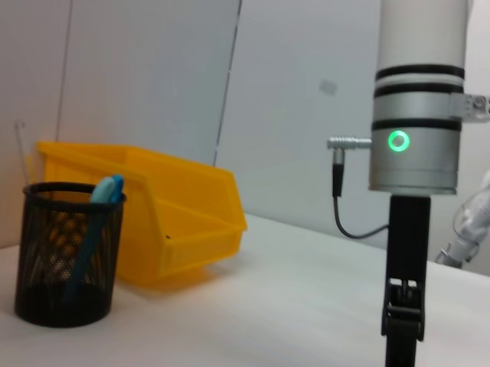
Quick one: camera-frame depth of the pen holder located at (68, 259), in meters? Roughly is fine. Around 0.37 meters.
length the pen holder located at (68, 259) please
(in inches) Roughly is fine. Around 5 inches.
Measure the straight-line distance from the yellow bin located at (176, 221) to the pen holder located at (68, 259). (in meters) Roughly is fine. Around 0.23 meters.
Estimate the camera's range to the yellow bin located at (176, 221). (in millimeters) Around 596 millimeters.
